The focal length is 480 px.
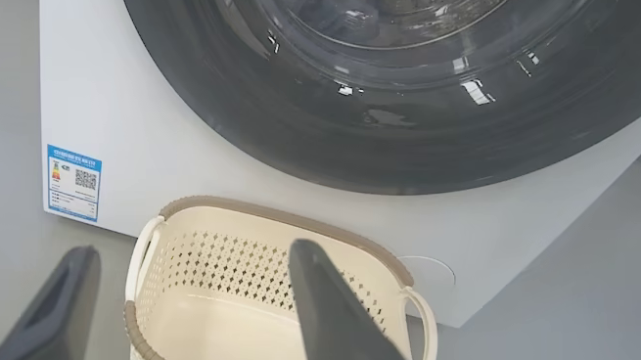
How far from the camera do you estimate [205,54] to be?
0.39 meters

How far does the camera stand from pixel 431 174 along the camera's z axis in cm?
45.6

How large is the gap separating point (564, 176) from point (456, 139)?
14.2 centimetres

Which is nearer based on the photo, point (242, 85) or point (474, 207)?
point (242, 85)

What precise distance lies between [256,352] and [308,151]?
0.26 m

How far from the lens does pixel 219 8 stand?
0.38 metres

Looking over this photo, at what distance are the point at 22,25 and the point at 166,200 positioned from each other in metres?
0.61

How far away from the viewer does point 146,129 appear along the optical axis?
465 mm

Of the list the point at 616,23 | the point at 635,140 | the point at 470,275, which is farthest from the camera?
the point at 470,275

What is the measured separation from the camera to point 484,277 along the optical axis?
2.013 ft

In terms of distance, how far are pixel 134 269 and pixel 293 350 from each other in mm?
252

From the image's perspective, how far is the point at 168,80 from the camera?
1.311 feet

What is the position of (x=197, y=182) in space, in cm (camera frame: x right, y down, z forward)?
(-13.4, 0.4, 51.3)

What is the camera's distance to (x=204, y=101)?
41.1 centimetres

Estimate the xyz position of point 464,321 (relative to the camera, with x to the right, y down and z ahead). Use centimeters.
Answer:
(17.8, 18.2, 67.3)

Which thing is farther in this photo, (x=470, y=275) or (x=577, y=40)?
(x=470, y=275)

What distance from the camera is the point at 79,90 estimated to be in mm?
434

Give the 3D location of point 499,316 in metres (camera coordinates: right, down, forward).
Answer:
(0.248, 0.195, 0.759)

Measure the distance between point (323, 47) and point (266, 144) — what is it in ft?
0.33

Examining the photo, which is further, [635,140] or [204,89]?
[635,140]

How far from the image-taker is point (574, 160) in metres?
0.51

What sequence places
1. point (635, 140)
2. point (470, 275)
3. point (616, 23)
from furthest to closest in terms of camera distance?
point (470, 275), point (635, 140), point (616, 23)

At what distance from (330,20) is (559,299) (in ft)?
2.09
